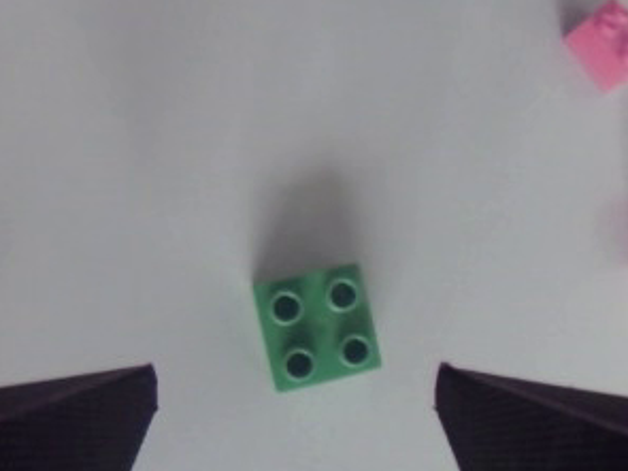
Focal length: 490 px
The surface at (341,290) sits 0.136 metres from the camera.
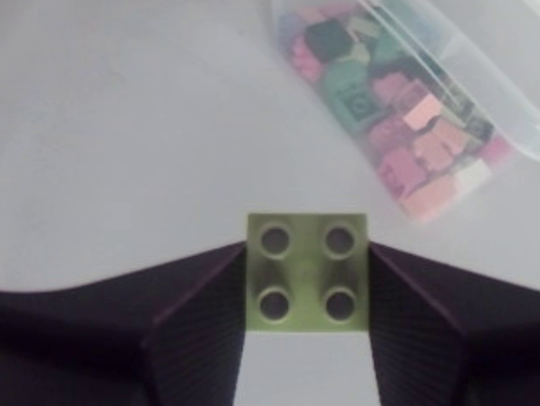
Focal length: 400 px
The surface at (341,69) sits 0.283 metres from the camera.
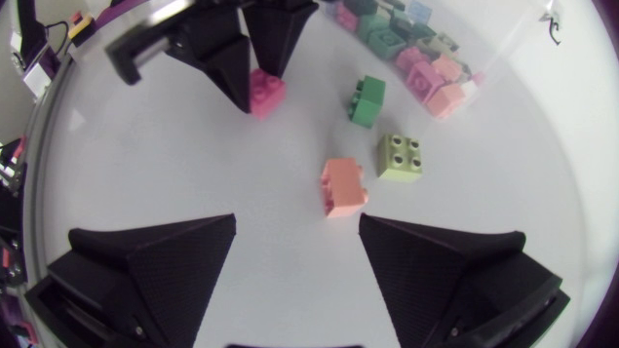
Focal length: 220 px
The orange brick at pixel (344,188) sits 0.133 metres from the camera.
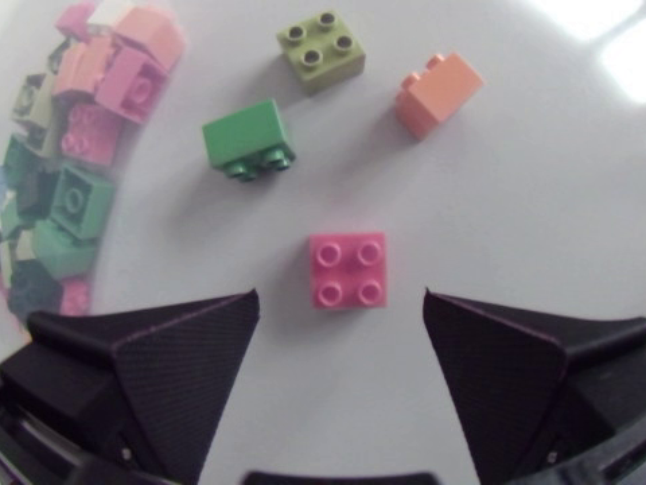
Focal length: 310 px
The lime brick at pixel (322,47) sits 0.116 metres from the camera.
